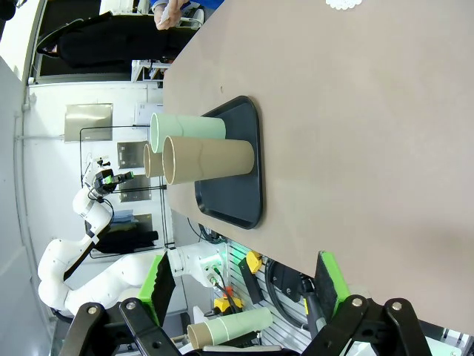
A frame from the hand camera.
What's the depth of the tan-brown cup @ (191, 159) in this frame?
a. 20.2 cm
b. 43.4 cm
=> b. 43.4 cm
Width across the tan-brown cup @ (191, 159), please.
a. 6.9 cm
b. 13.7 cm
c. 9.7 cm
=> a. 6.9 cm
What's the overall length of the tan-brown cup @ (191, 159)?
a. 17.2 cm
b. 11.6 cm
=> a. 17.2 cm
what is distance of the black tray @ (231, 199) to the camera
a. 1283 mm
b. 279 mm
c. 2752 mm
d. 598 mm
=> d. 598 mm
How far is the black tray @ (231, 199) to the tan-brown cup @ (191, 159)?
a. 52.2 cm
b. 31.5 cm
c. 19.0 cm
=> c. 19.0 cm
